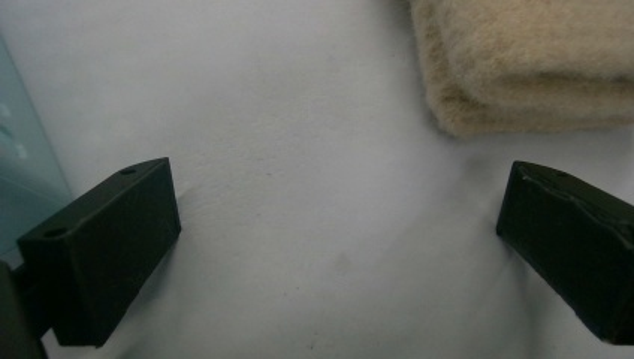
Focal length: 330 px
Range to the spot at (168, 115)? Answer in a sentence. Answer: The spot at (168, 115) sits 11.1 cm from the camera.
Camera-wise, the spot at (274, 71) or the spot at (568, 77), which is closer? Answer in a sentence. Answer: The spot at (274, 71) and the spot at (568, 77) differ in depth, and the closer of them is the spot at (568, 77).
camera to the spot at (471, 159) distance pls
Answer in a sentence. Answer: In camera coordinates, the spot at (471, 159) has a depth of 10.7 cm.
